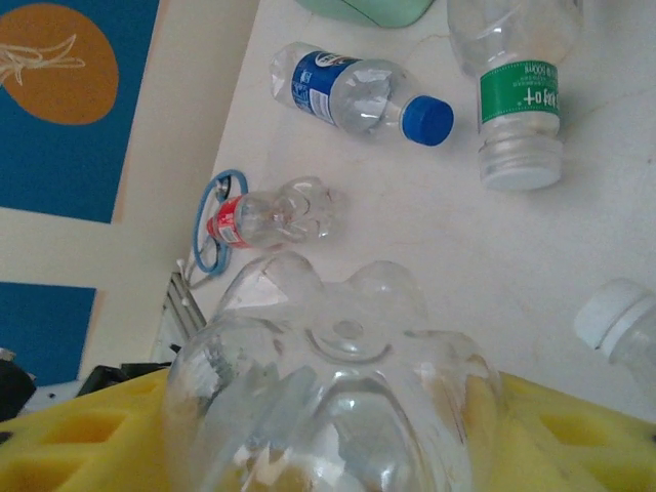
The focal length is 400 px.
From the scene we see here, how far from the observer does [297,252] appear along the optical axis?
43.3 centimetres

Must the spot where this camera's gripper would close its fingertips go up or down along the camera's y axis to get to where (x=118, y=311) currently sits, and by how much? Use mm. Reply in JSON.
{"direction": "down", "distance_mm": 88}

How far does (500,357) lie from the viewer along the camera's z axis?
23.6 centimetres

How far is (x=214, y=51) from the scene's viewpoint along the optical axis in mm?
679

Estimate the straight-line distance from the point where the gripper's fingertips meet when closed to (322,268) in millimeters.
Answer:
299

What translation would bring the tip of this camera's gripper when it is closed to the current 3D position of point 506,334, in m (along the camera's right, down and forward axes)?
(0.105, 0.018, 0.141)

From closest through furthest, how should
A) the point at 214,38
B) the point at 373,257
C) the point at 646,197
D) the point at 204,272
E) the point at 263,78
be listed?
1. the point at 646,197
2. the point at 373,257
3. the point at 263,78
4. the point at 204,272
5. the point at 214,38

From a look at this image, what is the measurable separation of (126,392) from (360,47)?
39.4 cm

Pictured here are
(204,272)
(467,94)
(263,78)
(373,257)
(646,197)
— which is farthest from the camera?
(204,272)

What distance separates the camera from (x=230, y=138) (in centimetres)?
64.0

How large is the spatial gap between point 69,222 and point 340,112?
54.8cm

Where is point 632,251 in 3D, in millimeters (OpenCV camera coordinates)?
(147, 3, 191)

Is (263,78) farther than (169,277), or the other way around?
(169,277)

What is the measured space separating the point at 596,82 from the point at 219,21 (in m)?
0.625

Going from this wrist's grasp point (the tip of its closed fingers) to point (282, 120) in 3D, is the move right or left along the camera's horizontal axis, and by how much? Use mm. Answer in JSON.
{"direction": "left", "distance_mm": 56}

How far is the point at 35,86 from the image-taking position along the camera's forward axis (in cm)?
57.1

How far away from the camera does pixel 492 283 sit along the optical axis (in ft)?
0.811

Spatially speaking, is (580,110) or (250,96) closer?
(580,110)

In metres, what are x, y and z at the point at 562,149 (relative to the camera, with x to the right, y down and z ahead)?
(0.122, -0.050, 0.206)

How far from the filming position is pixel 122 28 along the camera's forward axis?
601 mm

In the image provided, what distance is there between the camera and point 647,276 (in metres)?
0.185

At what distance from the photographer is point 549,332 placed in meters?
0.216

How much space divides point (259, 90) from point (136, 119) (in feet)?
0.748

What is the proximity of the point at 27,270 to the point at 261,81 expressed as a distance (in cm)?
48.5

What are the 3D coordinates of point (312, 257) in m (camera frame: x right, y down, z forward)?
(-0.014, 0.012, 0.409)

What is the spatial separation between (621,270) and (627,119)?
76 mm

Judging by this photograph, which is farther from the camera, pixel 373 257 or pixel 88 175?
pixel 88 175
